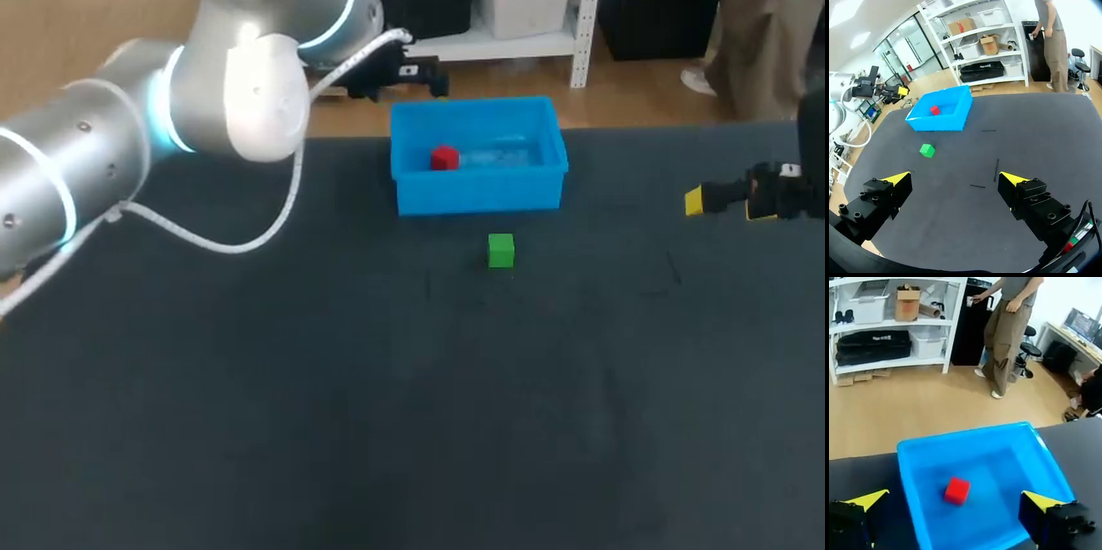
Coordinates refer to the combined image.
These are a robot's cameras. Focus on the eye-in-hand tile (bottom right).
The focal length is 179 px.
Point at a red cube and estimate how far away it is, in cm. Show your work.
Position in the image: (957, 490)
Opposite edges: (945, 487), (968, 495)
Span in pixels = sqrt((968 - 945)^2 + (495 - 487)^2) = 24 px
True span: about 3.3 cm
Depth = focal length * true span / span in pixels = 179 * 3.3 / 24 = 24.6 cm
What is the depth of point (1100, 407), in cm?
130.0
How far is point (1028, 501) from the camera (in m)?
0.090
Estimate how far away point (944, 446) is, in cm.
25.1
